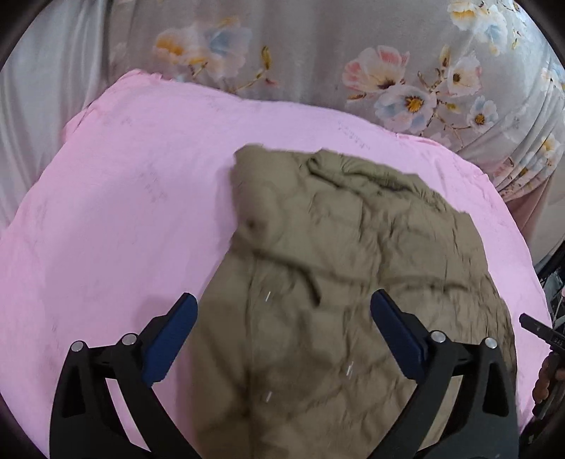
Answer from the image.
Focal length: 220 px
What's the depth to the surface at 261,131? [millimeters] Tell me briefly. Somewhere near 425 millimeters.
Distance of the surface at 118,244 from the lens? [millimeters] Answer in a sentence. It's about 204 millimeters away.
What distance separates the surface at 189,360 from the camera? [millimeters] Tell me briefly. Approximately 153 millimeters.
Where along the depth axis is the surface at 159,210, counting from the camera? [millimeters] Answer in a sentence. It's 249 millimeters away.
